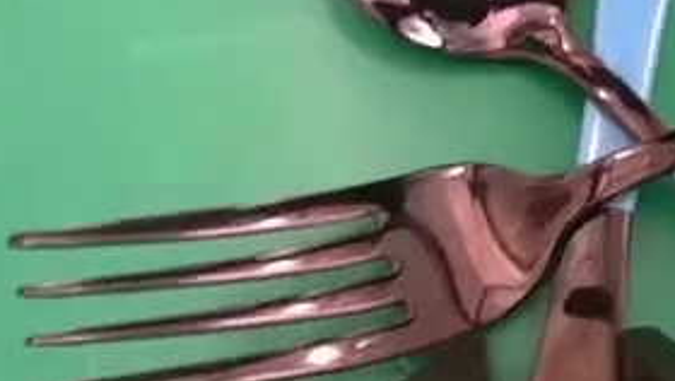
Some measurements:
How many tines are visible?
Four tines
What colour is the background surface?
Green
depth of the spot at column 189, row 273
Give it in cm. A rough figure will do.
About 11 cm from the camera.
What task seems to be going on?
The robot seems to be handling or sorting cutlery on a green surface.
